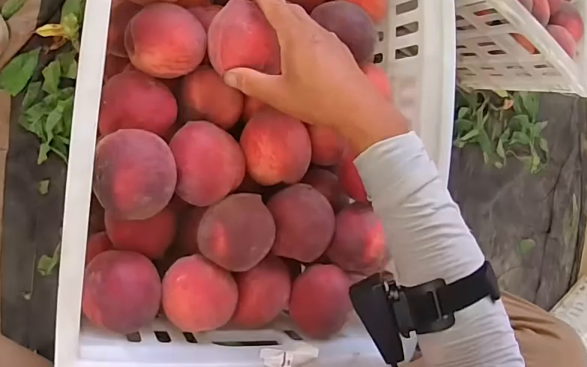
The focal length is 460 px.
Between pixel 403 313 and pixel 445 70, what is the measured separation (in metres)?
0.240

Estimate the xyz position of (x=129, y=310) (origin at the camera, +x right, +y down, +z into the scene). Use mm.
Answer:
(-134, 107, 355)

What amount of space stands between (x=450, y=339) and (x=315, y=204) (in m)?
0.182

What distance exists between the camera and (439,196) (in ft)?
1.061

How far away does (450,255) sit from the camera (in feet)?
1.013

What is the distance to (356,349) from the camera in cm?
42.6

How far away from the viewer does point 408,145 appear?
0.321 m

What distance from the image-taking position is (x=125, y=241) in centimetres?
39.3

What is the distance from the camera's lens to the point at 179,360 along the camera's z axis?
0.343 m

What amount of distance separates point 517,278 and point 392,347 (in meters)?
0.792

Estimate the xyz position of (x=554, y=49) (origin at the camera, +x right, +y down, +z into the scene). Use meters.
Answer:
(0.383, -0.185, 0.556)

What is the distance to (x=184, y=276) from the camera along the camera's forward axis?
1.229 ft

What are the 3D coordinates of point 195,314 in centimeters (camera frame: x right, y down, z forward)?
(-7.9, 11.0, 37.0)

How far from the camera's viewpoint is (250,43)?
374 millimetres

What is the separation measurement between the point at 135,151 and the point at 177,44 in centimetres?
9.8

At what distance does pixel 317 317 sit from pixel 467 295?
180mm

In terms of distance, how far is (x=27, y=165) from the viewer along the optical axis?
52.7cm

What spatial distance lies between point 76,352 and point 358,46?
0.369m
